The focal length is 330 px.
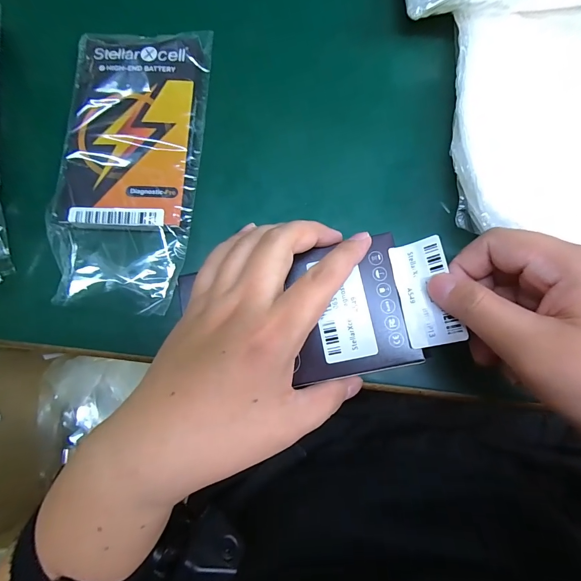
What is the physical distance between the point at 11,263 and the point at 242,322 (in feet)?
0.582

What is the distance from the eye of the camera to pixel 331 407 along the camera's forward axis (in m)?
0.178

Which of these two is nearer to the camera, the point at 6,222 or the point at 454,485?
the point at 6,222

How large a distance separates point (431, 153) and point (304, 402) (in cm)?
18.5

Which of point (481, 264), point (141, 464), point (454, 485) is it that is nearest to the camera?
point (141, 464)

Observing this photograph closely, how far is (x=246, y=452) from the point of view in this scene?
14.4 cm

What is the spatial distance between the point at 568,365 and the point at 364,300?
94 millimetres

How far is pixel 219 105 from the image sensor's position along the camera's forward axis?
0.734 ft

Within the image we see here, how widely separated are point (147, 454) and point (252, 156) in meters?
0.185

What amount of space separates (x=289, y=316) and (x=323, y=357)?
0.167 feet

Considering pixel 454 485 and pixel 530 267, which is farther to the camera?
pixel 454 485

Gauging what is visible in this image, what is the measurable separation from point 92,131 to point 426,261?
0.231 meters

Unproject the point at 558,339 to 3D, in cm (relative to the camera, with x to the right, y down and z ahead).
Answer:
(10.7, 1.9, 13.1)

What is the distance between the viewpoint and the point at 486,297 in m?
0.154

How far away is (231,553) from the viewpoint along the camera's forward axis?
7.09 inches

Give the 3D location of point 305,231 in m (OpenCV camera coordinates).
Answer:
(0.008, -0.032, 0.177)

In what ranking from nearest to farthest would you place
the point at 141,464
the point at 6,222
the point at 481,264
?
the point at 141,464 < the point at 481,264 < the point at 6,222

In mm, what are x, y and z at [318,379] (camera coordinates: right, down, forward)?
(16, 50, 186)

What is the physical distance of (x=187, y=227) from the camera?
205mm

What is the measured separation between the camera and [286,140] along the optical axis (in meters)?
0.228

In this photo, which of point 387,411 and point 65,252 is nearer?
point 65,252

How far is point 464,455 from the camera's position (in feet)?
0.897

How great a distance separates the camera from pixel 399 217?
21.8 centimetres
